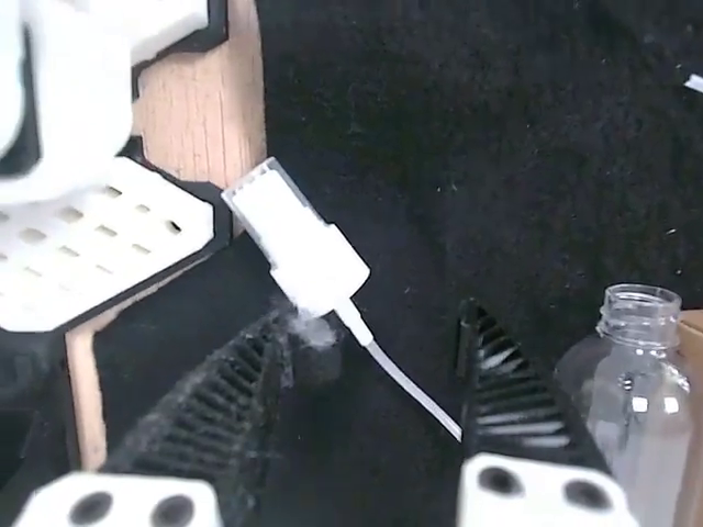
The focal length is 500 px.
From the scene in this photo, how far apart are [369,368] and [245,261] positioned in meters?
0.05

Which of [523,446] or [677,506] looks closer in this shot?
[523,446]

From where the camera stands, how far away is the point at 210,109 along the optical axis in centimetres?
14.7

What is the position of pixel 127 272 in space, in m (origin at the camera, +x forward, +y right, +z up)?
(0.136, -0.059, -0.004)

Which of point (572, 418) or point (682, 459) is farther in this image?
point (682, 459)

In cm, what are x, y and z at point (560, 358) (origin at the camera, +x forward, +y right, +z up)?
(16.5, 7.1, -3.3)

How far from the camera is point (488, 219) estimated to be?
0.513 feet

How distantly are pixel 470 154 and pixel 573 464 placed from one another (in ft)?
0.31

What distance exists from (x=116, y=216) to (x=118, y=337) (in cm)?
4.5

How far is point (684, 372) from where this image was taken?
0.14 m

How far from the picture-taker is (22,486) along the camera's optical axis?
158mm

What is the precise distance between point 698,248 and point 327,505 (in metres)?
0.15

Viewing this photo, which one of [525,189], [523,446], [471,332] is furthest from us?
[525,189]

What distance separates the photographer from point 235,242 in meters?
0.15

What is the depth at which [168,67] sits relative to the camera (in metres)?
0.14

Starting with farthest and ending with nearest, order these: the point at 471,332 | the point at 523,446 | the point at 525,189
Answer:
the point at 525,189 > the point at 471,332 > the point at 523,446

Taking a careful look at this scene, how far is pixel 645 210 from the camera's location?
0.16 metres

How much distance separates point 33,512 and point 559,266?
5.88 inches

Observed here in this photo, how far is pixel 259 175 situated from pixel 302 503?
0.12 meters

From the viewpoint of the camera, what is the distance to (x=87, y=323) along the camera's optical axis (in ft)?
0.52

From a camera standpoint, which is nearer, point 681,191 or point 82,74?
point 82,74

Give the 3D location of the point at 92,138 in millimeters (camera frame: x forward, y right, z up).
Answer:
(102, -52, 24)

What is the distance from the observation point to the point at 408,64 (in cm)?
14.4
